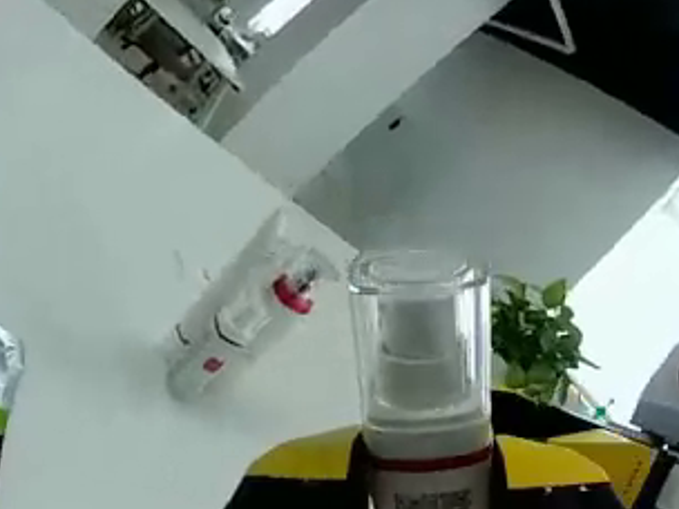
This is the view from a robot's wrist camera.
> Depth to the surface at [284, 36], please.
282.2 cm
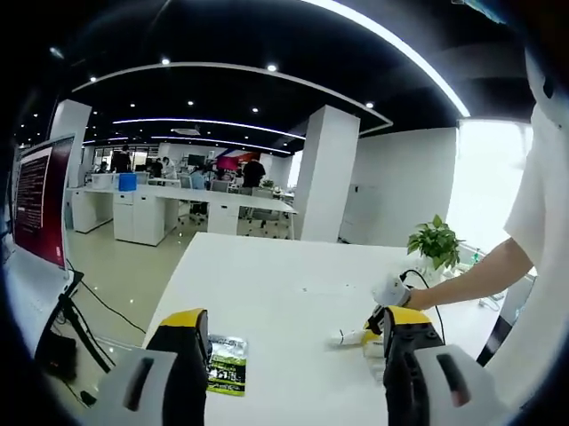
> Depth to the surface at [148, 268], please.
159.8 cm
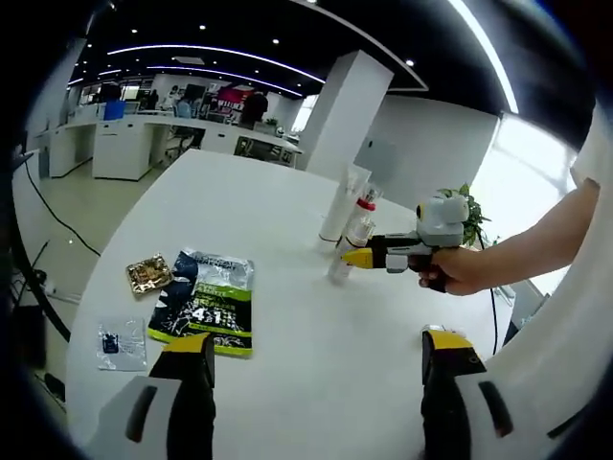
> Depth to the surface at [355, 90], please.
214.8 cm
